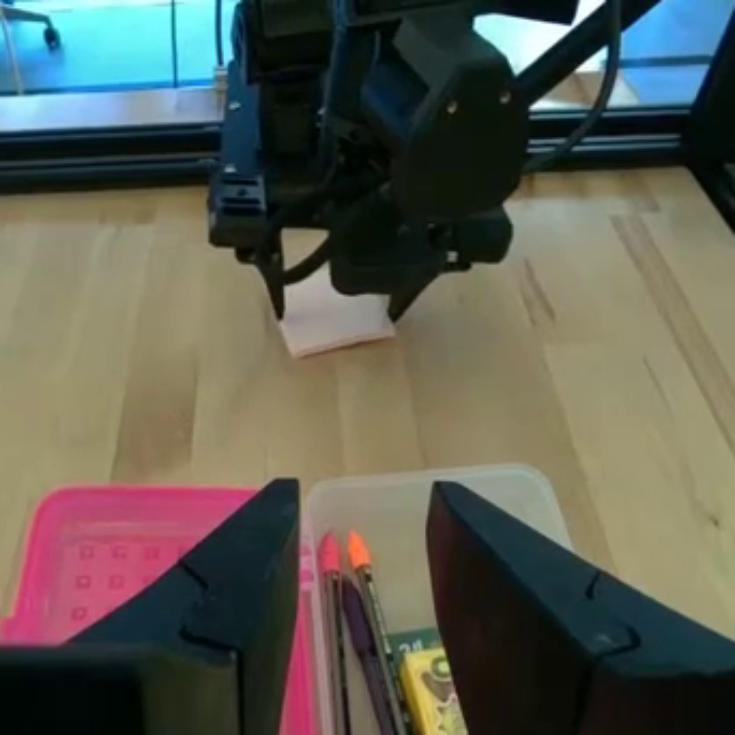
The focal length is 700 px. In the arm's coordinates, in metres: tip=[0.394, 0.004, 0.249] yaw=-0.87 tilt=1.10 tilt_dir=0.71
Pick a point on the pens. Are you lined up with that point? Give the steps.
Pens: at (357, 624)
Where the gripper would land if lowered straight down: below the image
Error right in the image ≈ 0.012 m
Error up in the image ≈ 0.093 m
Image right, in the arm's axes = (cos(yaw), sin(yaw)) = (cos(-0.87), sin(-0.87)) = (0.645, -0.764)
Image up, in the arm's axes = (-sin(yaw), cos(yaw)) = (0.764, 0.645)
Move = error right × image right + error up × image up = 0.012 × (0.645, -0.764) + 0.093 × (0.764, 0.645) = (0.079, 0.051) m
New position = tip + move = (0.394, 0.004) + (0.079, 0.051) = (0.473, 0.055) m
Distance to move = √(0.079² + 0.051²) = 0.094 m
Lined up (within 0.02 m)? 0.094 ≥ 0.02, so no
